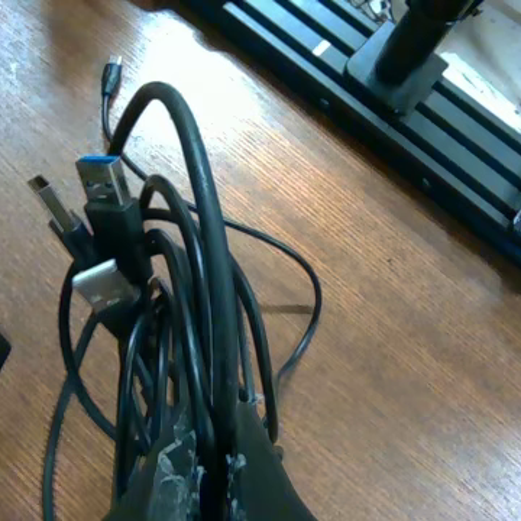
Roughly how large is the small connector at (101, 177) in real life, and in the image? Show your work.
True size ~ 1.2 cm
Opposite edges: (96, 156), (108, 201)
Apparent size = sqrt((108 - 96)**2 + (201 - 156)**2) = 47 px
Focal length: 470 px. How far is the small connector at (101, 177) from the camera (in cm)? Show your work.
Distance = focal length * true size / apparent size = 470 * 1.2 / 47 = 12.0 cm
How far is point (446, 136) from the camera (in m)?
0.271
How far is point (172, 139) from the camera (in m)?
0.271
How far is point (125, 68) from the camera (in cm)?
28.1
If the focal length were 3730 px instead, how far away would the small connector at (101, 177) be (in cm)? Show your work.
Distance = focal length * true size / apparent size = 3730 * 1.2 / 47 = 95.2 cm
